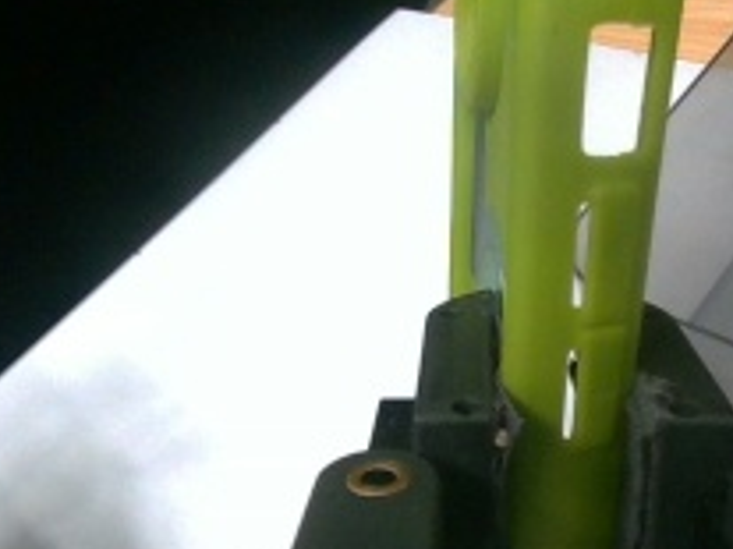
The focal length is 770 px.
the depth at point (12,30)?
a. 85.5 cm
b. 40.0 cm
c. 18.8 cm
a
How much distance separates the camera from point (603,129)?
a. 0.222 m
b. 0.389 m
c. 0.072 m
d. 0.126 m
b
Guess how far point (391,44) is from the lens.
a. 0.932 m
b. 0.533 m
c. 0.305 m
b
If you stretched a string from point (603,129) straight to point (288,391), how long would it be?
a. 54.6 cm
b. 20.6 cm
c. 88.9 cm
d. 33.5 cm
b
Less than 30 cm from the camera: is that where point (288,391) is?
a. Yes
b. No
b
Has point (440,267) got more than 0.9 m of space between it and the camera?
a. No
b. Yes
a
